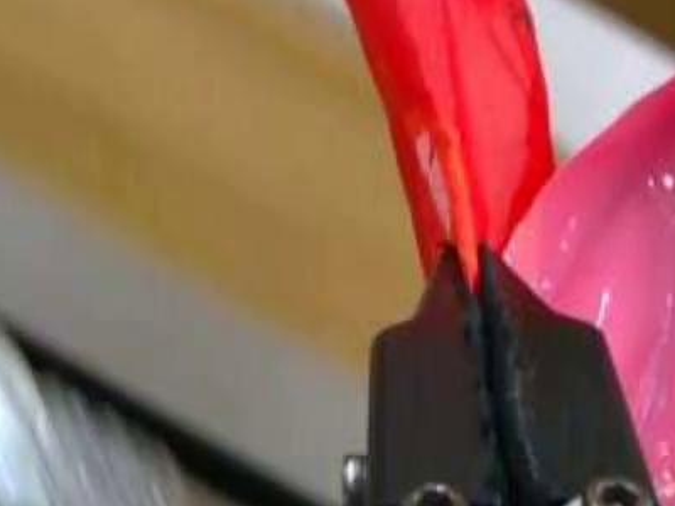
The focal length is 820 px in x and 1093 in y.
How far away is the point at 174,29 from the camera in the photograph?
1.054ft

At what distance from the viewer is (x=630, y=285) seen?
14.3 centimetres

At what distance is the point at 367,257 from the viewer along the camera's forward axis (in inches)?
12.72

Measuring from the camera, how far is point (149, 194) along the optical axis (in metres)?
0.330

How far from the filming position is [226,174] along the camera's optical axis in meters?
0.325

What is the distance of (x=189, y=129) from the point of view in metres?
0.325

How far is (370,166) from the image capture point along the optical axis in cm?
31.8

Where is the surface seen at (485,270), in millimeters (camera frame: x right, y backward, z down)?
(24, -132, 2)

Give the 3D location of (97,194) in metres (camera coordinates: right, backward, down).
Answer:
(-0.094, -0.330, -0.017)

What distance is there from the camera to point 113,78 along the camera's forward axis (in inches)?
12.84

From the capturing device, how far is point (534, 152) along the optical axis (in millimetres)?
150

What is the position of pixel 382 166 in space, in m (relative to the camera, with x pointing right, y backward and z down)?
(0.018, -0.318, -0.025)
